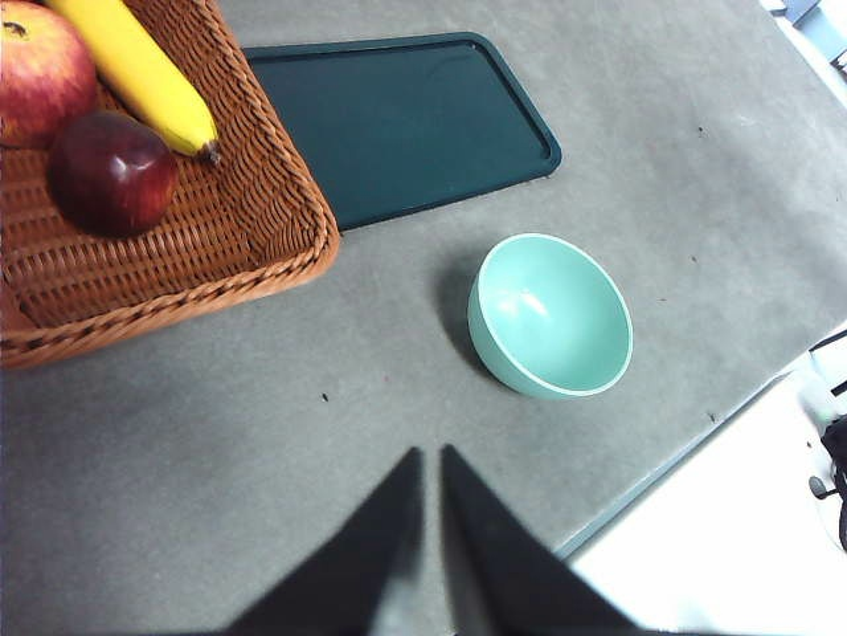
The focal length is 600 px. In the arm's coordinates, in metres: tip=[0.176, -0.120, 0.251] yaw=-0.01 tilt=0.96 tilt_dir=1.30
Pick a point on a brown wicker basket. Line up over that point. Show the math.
Brown wicker basket: at (200, 251)
Spot straight below the gripper: (279, 603)
Error right in the image ≈ -0.076 m
Error up in the image ≈ 0.189 m
Image right, in the arm's axes = (cos(yaw), sin(yaw)) = (cos(-0.01), sin(-0.01)) = (1.000, -0.010)
Image up, in the arm's axes = (-sin(yaw), cos(yaw)) = (0.010, 1.000)
Move = error right × image right + error up × image up = -0.076 × (1.000, -0.010) + 0.189 × (0.010, 1.000) = (-0.074, 0.190) m
Goal = tip + move = (0.176, -0.120) + (-0.074, 0.190) = (0.102, 0.070) m
Distance to move = √((-0.074)² + 0.190²) = 0.204 m
Already lined up (within 0.02 m)? 0.204 ≥ 0.02, so no
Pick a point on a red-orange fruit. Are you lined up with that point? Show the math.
Red-orange fruit: at (41, 68)
Spot straight below the gripper: (279, 603)
Error right in the image ≈ -0.163 m
Error up in the image ≈ 0.231 m
Image right, in the arm's axes = (cos(yaw), sin(yaw)) = (cos(-0.01), sin(-0.01)) = (1.000, -0.010)
Image up, in the arm's axes = (-sin(yaw), cos(yaw)) = (0.010, 1.000)
Move = error right × image right + error up × image up = -0.163 × (1.000, -0.010) + 0.231 × (0.010, 1.000) = (-0.161, 0.233) m
Goal = tip + move = (0.176, -0.120) + (-0.161, 0.233) = (0.015, 0.113) m
Distance to move = √((-0.161)² + 0.233²) = 0.283 m
Lined up (within 0.02 m)? 0.283 ≥ 0.02, so no
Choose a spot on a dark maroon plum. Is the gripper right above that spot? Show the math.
Dark maroon plum: at (113, 171)
Spot straight below the gripper: (279, 603)
Error right in the image ≈ -0.118 m
Error up in the image ≈ 0.185 m
Image right, in the arm's axes = (cos(yaw), sin(yaw)) = (cos(-0.01), sin(-0.01)) = (1.000, -0.010)
Image up, in the arm's axes = (-sin(yaw), cos(yaw)) = (0.010, 1.000)
Move = error right × image right + error up × image up = -0.118 × (1.000, -0.010) + 0.185 × (0.010, 1.000) = (-0.116, 0.186) m
Goal = tip + move = (0.176, -0.120) + (-0.116, 0.186) = (0.060, 0.066) m
Distance to move = √((-0.116)² + 0.186²) = 0.219 m
Lined up (within 0.02 m)? 0.219 ≥ 0.02, so no
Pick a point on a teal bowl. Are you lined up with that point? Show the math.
Teal bowl: at (551, 314)
Spot straight below the gripper: (279, 603)
Error right in the image ≈ 0.177 m
Error up in the image ≈ 0.206 m
Image right, in the arm's axes = (cos(yaw), sin(yaw)) = (cos(-0.01), sin(-0.01)) = (1.000, -0.010)
Image up, in the arm's axes = (-sin(yaw), cos(yaw)) = (0.010, 1.000)
Move = error right × image right + error up × image up = 0.177 × (1.000, -0.010) + 0.206 × (0.010, 1.000) = (0.179, 0.204) m
Goal = tip + move = (0.176, -0.120) + (0.179, 0.204) = (0.355, 0.084) m
Distance to move = √(0.179² + 0.204²) = 0.271 m
Lined up (within 0.02 m)? 0.271 ≥ 0.02, so no
